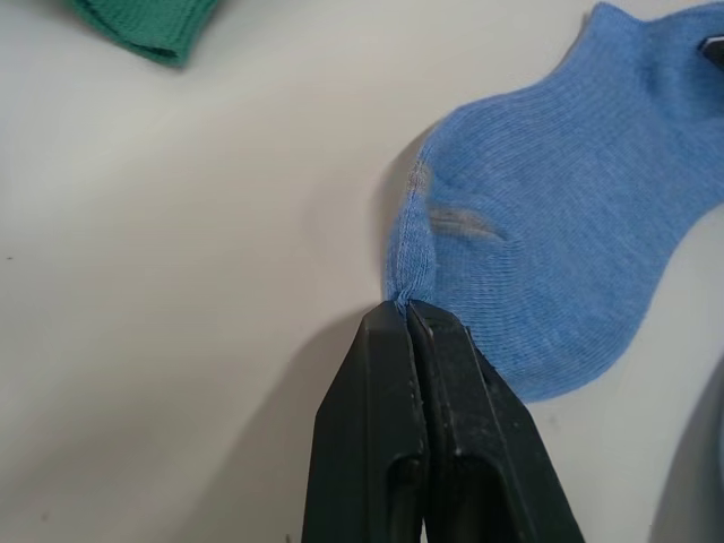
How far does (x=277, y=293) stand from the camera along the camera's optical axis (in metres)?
0.101

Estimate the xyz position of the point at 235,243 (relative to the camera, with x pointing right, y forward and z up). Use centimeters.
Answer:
(-2.9, 10.1, 0.6)

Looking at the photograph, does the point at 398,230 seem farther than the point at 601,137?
No

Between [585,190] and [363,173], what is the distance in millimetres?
68

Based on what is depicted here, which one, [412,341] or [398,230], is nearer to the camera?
[412,341]

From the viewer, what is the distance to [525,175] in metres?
0.126

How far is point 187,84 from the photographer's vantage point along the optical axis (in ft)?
0.365

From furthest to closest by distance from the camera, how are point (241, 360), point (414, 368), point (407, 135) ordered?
point (407, 135) > point (241, 360) > point (414, 368)

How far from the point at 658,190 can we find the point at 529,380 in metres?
0.087

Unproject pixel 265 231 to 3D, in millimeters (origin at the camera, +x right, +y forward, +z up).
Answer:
(-23, 104, 9)

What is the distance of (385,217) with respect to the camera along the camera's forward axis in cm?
12.0

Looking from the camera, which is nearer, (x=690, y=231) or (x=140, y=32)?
(x=140, y=32)

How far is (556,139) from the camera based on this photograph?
0.136 meters

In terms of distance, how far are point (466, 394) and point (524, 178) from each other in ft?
0.264

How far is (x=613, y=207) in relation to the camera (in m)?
0.136

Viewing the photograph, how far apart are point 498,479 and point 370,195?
80 millimetres

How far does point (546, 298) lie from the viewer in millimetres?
114

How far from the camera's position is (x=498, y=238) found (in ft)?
0.369

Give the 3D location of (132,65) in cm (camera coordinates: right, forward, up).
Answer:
(-5.6, 10.9, 5.0)

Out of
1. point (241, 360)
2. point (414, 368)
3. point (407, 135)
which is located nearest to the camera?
point (414, 368)

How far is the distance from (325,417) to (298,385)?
3.5 cm

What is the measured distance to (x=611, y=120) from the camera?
0.493ft

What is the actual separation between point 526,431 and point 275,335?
0.185ft
